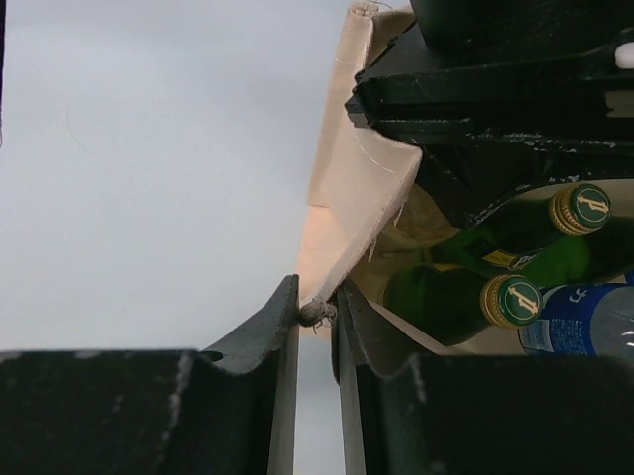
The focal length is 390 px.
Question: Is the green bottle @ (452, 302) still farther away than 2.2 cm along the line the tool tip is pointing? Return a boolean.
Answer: True

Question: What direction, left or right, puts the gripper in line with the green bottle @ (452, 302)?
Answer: The lateral correction needed for the green bottle @ (452, 302) is to the right.

